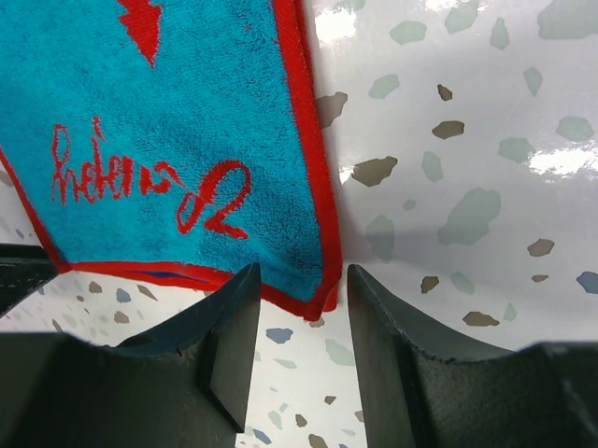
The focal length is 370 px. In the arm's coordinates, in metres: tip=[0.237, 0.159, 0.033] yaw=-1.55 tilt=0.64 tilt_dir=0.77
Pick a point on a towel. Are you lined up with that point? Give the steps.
Towel: pixel (163, 156)
Going straight down, the gripper lands at: (323, 252)
Offset right in the picture ≈ -0.089 m
Offset up in the picture ≈ 0.036 m
Picture right, in the arm's axes = (cos(yaw), sin(yaw)) = (cos(-1.55), sin(-1.55)) = (0.021, -1.000)
Picture up, in the arm's axes = (-sin(yaw), cos(yaw)) = (1.000, 0.021)
Move = offset right · picture right + offset up · picture up = -0.089 · (0.021, -1.000) + 0.036 · (1.000, 0.021) = (0.034, 0.090) m
New position = tip + move = (0.237, 0.159) + (0.034, 0.090) = (0.271, 0.249) m
Distance to move = √(0.034² + 0.090²) = 0.096 m
Lined up (within 0.02 m)? 0.096 ≥ 0.02, so no
